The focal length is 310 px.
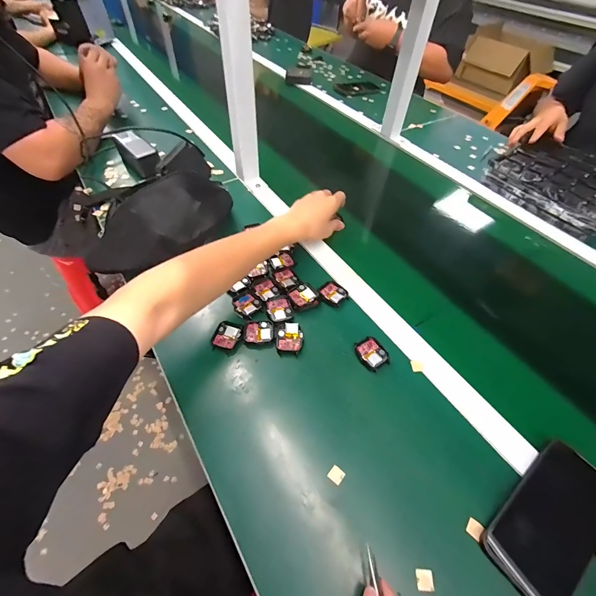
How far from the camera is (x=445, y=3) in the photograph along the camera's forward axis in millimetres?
1000

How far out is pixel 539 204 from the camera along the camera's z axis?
66.5 centimetres

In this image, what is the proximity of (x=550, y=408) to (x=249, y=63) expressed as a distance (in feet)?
2.28

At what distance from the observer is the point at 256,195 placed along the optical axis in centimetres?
68.0

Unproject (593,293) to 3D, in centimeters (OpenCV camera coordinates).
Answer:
(57.8, -0.8, 60.9)

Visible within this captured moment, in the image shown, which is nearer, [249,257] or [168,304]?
[168,304]

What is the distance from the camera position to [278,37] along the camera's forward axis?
143.0 cm

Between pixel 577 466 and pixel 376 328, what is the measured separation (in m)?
0.27

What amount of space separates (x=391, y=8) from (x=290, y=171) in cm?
72.4

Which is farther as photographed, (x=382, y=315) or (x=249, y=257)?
(x=382, y=315)

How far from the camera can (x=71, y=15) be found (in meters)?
1.15

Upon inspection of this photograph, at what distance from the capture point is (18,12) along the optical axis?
136.3cm

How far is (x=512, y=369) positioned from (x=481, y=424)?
0.09 meters

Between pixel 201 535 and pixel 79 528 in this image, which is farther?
pixel 79 528

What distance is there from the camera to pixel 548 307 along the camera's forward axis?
713mm

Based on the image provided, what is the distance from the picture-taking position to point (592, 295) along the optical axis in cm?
61.2

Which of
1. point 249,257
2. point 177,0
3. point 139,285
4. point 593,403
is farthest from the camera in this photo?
point 177,0

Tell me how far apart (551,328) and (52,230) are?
4.215ft

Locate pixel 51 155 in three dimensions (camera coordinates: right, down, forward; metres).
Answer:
(-0.522, -0.301, 0.660)

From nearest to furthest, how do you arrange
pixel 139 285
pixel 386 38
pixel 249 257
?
pixel 139 285
pixel 249 257
pixel 386 38

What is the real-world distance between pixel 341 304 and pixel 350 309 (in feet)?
0.05

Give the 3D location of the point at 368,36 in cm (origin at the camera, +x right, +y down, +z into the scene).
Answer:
(25.4, -94.0, 112.3)

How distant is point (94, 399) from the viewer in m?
0.25
